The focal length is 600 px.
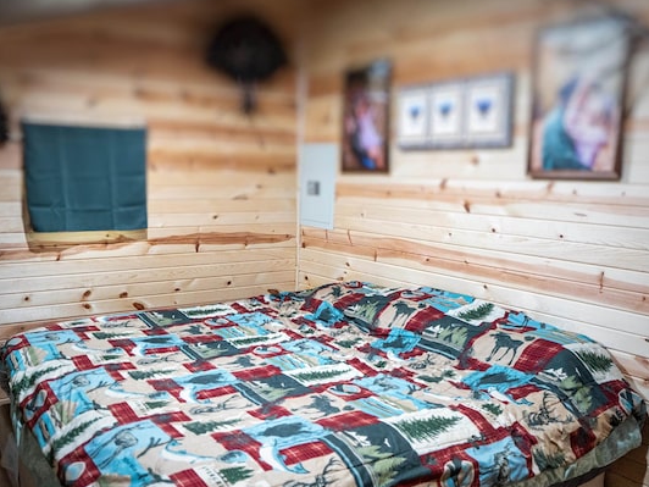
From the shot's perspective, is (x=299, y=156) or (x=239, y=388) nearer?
(x=239, y=388)

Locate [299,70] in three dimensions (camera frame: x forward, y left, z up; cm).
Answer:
(229, 10, 67)

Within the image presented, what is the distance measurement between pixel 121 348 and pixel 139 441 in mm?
727

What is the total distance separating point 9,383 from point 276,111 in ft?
4.74

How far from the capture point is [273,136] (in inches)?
102

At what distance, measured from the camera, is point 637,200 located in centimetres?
183

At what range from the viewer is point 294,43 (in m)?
2.17

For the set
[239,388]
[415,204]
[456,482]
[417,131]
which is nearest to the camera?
[456,482]

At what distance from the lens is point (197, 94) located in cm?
212

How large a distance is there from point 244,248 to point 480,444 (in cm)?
165

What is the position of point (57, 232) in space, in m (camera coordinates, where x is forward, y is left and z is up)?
(2.32, 1.06, 0.04)

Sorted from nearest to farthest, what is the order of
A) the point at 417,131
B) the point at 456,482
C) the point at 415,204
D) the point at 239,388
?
the point at 456,482, the point at 239,388, the point at 417,131, the point at 415,204

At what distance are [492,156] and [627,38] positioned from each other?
695 mm

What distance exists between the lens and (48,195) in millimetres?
2147

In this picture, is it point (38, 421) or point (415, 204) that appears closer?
point (38, 421)

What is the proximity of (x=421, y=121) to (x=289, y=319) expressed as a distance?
0.97 metres

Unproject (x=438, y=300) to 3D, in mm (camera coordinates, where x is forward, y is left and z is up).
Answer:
(2257, -429, -216)

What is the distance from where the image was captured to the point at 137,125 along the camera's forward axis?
2.04 m

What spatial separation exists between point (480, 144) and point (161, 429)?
53.9 inches

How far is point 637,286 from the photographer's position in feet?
6.07

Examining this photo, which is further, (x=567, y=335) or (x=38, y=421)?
(x=567, y=335)

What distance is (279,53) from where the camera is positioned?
2.20 m

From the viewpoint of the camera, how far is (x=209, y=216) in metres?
2.73
